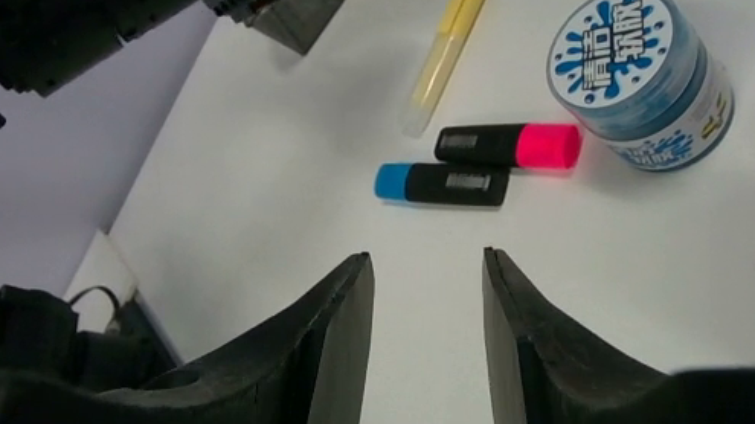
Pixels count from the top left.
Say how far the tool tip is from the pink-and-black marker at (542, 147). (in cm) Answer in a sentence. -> It's 19.9 centimetres.
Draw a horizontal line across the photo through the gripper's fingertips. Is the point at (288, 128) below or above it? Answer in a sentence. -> In the photo, the point at (288, 128) is above the gripper's fingertips.
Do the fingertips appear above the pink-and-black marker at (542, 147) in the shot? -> No.
